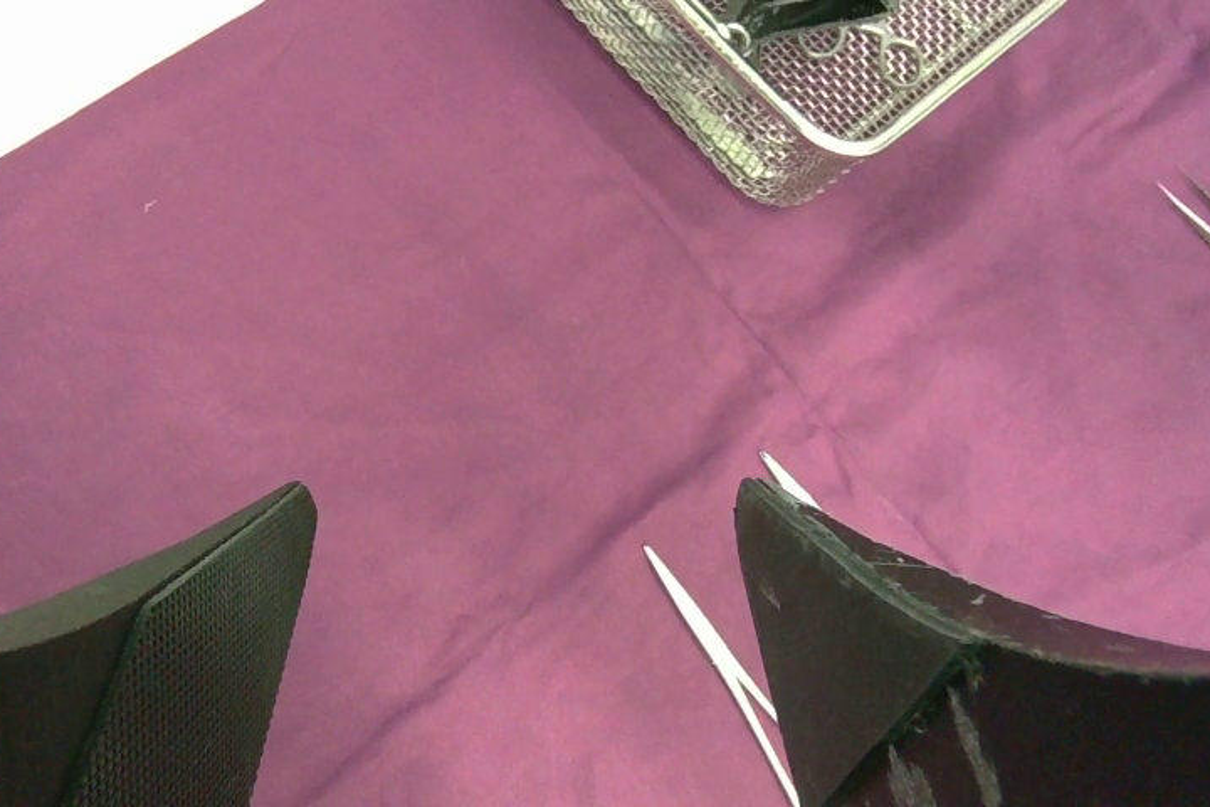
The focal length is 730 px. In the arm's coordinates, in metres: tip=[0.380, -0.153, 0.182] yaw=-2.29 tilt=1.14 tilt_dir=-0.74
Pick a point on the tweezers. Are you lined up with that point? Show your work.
Tweezers: at (1192, 217)
Going straight down, the gripper lands at: (504, 550)
Error right in the picture ≈ 0.347 m
Error up in the picture ≈ 0.168 m
Picture right, in the arm's axes = (cos(yaw), sin(yaw)) = (cos(-2.29), sin(-2.29)) = (-0.659, -0.752)
Picture up, in the arm's axes = (-sin(yaw), cos(yaw)) = (0.752, -0.659)
Move = error right × picture right + error up × picture up = 0.347 × (-0.659, -0.752) + 0.168 × (0.752, -0.659) = (-0.102, -0.372) m
Target = tip + move = (0.380, -0.153) + (-0.102, -0.372) = (0.278, -0.525) m
Length of the move = √((-0.102)² + (-0.372)²) = 0.386 m
Lined up (within 0.02 m)? 0.386 ≥ 0.02, so no
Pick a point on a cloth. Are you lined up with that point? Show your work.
Cloth: at (372, 268)
Going straight down, the gripper lands at: (504, 550)
Error right in the picture ≈ -0.060 m
Error up in the picture ≈ 0.123 m
Picture right, in the arm's axes = (cos(yaw), sin(yaw)) = (cos(-2.29), sin(-2.29)) = (-0.659, -0.752)
Picture up, in the arm's axes = (-sin(yaw), cos(yaw)) = (0.752, -0.659)
Move = error right × picture right + error up × picture up = -0.060 × (-0.659, -0.752) + 0.123 × (0.752, -0.659) = (0.132, -0.036) m
Target = tip + move = (0.380, -0.153) + (0.132, -0.036) = (0.512, -0.189) m
Length of the move = √(0.132² + (-0.036)²) = 0.137 m
Lined up (within 0.02 m)? 0.137 ≥ 0.02, so no
